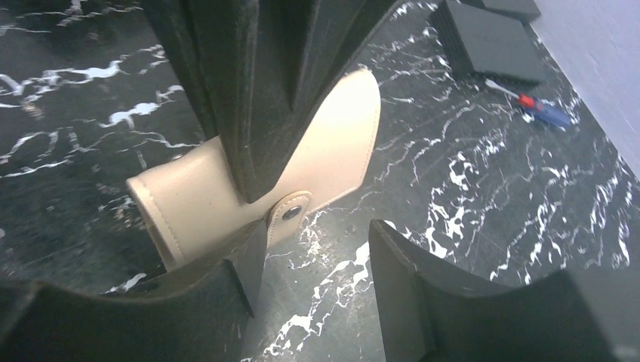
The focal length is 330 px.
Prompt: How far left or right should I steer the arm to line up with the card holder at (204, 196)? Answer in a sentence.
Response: The lateral offset of the card holder at (204, 196) from the gripper fingertips is 0.031 m left.

